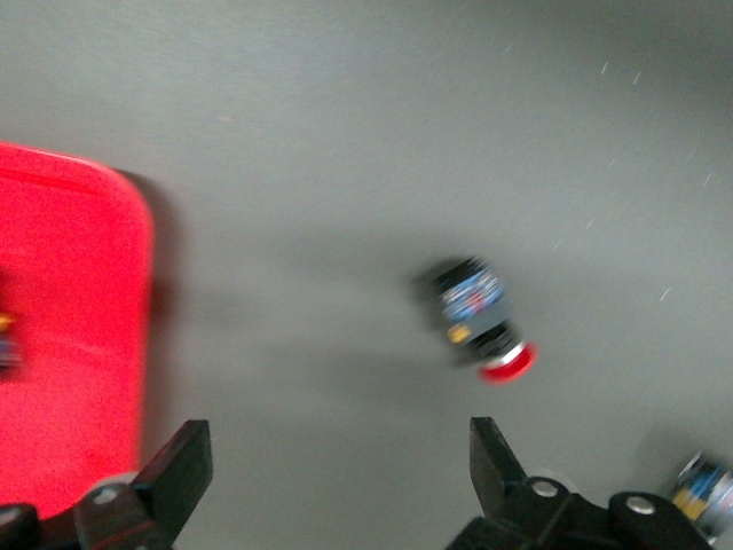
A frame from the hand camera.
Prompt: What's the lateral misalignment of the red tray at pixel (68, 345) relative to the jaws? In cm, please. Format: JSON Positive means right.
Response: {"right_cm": -18.6}

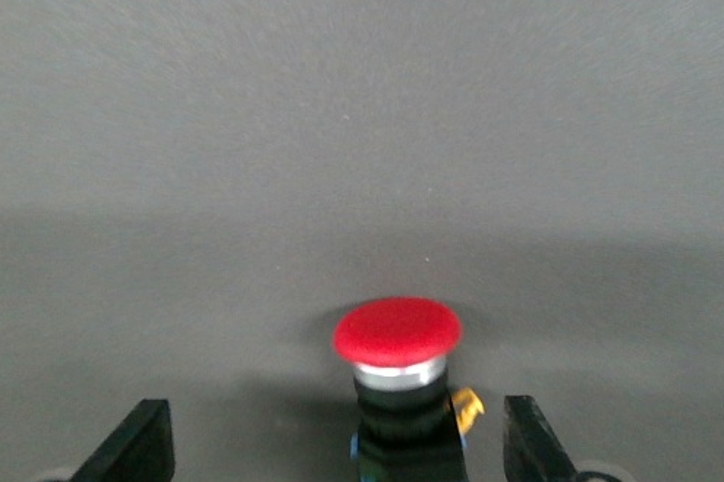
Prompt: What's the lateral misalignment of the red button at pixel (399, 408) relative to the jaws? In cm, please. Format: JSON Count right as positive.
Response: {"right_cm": 1.8}

